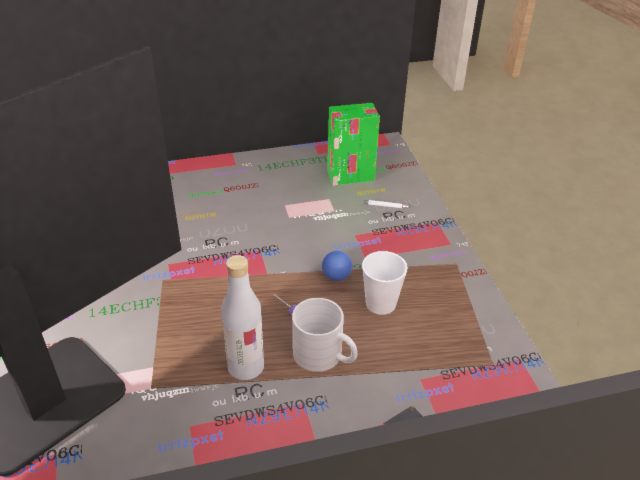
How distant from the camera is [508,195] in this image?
2928mm

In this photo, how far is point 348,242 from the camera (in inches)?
54.30

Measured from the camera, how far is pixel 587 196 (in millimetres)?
2931

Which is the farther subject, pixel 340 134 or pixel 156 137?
pixel 340 134

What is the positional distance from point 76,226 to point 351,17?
0.804m

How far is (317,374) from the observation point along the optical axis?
44.36 inches

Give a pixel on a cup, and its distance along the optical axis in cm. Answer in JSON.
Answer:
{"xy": [381, 291], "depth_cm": 118.1}

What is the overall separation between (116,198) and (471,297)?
0.655m

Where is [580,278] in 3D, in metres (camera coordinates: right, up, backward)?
(0.962, -0.142, -2.548)

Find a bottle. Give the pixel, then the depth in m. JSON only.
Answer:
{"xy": [242, 323], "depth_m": 1.028}

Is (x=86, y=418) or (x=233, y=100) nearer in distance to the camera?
(x=86, y=418)

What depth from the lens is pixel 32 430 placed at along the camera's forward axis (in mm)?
1029

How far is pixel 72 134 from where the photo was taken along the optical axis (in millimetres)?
888

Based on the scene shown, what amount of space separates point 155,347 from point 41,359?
8.29 inches

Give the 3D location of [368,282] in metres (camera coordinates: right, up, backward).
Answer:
(0.083, -0.073, -1.183)

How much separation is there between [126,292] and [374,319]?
45.5cm

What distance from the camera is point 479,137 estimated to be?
10.731 feet

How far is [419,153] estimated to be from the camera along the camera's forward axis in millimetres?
3159

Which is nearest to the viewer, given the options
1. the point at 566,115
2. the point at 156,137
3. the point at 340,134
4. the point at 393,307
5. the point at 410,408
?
the point at 156,137
